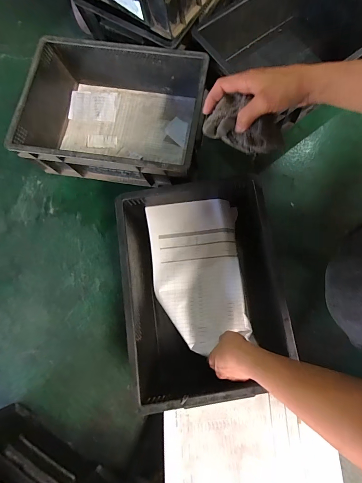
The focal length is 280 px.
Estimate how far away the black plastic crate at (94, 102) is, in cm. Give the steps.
Edge pixels: (16, 106), (200, 126)
Physical size ≈ 37.6 cm
Apparent size = √((200 - 16)² + (126 - 106)²) = 185 px
Depth = focal length × physical size / apparent size = 280 × 37.6 / 185 = 56.9 cm
